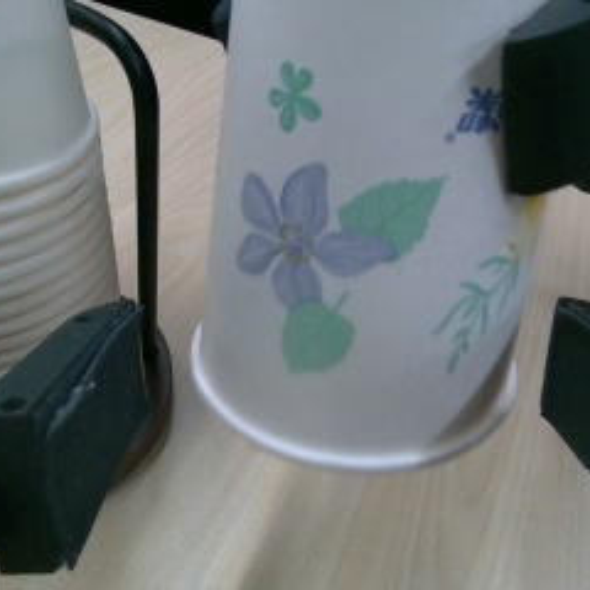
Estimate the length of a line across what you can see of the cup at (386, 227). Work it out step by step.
Actual span ≈ 5.1 cm
Endpoints: (214, 207), (531, 245)
Apparent span = sqrt((531 - 214)^2 + (245 - 207)^2) = 319 px
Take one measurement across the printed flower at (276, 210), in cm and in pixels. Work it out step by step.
Actual span ≈ 2.0 cm
Endpoints: (246, 176), (332, 274)
Apparent span = sqrt((332 - 246)^2 + (274 - 176)^2) = 130 px
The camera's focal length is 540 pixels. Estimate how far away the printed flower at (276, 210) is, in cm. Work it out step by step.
Distance = focal length * actual span / apparent span = 540 * 2.0 / 130 = 8.3 cm
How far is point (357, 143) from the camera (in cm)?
7.1
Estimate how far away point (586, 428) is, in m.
0.086
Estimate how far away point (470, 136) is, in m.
0.070
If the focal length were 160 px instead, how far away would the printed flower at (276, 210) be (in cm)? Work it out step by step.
Distance = focal length * actual span / apparent span = 160 * 2.0 / 130 = 2.5 cm
